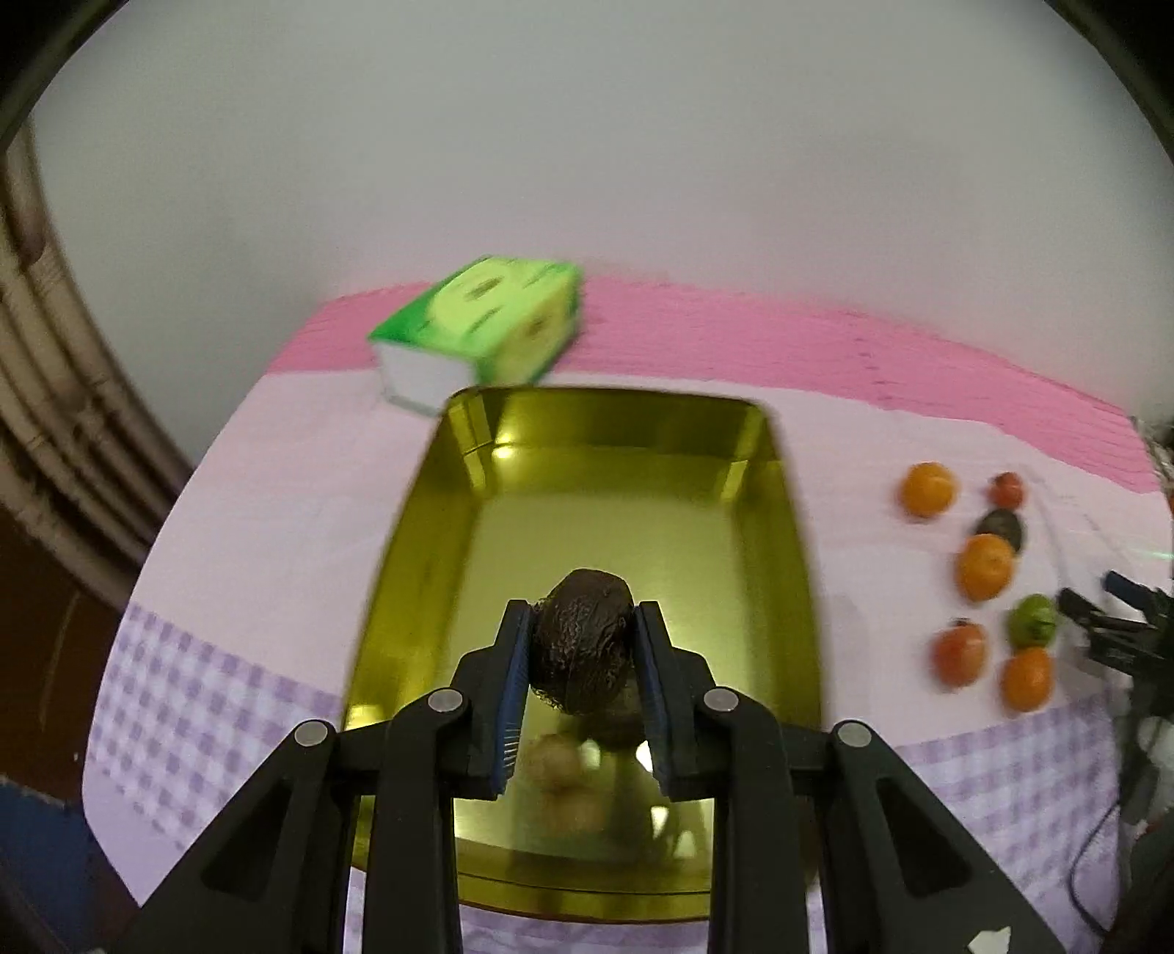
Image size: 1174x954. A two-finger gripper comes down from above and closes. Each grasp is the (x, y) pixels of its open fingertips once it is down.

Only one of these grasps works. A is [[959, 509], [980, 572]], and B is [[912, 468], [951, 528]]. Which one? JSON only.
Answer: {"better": "B", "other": "misses"}

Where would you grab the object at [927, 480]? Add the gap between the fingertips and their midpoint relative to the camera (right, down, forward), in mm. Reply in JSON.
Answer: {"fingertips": [[884, 487], [960, 506]], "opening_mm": 68, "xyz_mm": [222, -1, 236]}

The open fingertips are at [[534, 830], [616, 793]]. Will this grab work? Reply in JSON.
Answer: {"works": true}

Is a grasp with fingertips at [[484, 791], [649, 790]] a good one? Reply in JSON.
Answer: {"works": true}

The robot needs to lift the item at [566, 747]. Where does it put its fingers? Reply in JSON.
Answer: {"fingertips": [[511, 801], [617, 769]]}

